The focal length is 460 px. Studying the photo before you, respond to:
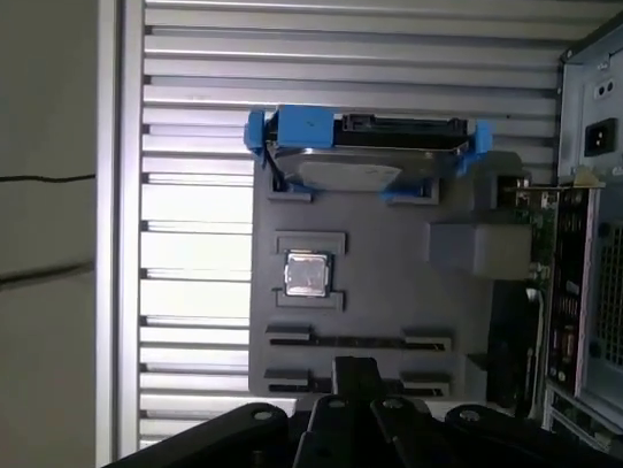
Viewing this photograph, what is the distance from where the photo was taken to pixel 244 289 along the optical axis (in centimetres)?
37.6

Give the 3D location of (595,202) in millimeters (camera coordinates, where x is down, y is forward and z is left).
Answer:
(-22, 310, -198)

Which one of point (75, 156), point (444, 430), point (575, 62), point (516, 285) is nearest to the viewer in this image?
point (444, 430)

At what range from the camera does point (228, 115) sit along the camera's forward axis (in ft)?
1.228

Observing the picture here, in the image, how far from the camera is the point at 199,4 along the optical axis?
1.224 ft

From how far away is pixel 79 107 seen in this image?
3.882 feet

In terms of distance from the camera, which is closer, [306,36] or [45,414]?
[306,36]

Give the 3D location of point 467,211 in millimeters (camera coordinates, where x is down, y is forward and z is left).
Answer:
(-19, 366, -127)

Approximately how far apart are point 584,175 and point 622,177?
0.209ft

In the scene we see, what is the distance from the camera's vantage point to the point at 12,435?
120.5 centimetres

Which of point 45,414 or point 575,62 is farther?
point 45,414

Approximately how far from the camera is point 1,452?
1209mm

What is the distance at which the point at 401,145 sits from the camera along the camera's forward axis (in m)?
0.219

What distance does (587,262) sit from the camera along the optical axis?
315 mm

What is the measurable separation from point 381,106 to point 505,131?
0.104m

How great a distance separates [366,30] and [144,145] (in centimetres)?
20.4

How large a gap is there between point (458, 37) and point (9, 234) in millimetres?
1230
